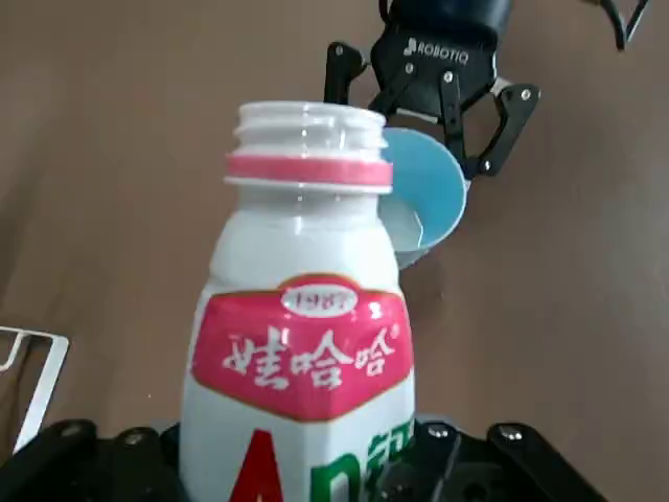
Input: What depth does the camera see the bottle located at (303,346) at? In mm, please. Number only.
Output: 75
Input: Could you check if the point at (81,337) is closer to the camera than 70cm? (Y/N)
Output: Y.
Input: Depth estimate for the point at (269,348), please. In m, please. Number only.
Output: 0.075
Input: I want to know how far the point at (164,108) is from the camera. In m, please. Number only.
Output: 0.340
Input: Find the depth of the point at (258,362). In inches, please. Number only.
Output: 3.0
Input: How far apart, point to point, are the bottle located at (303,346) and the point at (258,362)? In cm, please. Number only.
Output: 0.9
